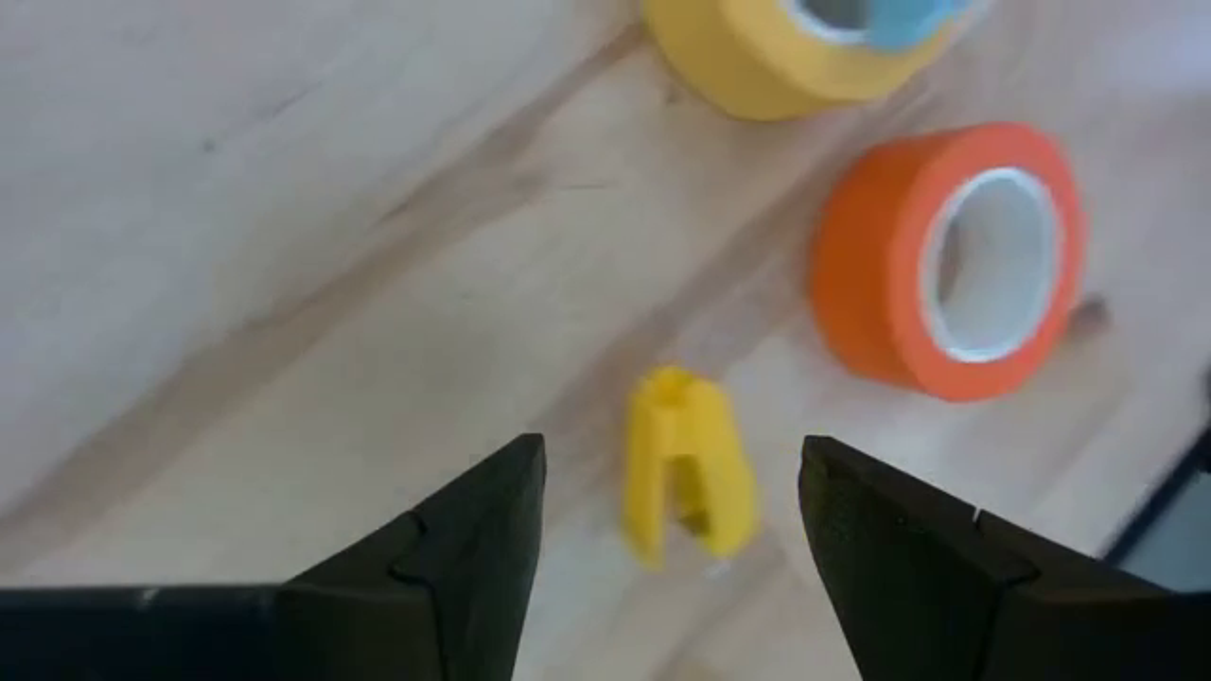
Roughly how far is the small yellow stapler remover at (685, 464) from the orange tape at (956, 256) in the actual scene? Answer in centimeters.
9.3 cm
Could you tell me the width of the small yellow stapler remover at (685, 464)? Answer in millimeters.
25 mm
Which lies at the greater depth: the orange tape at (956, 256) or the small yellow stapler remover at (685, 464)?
The orange tape
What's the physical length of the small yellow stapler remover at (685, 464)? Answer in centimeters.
3.6 cm
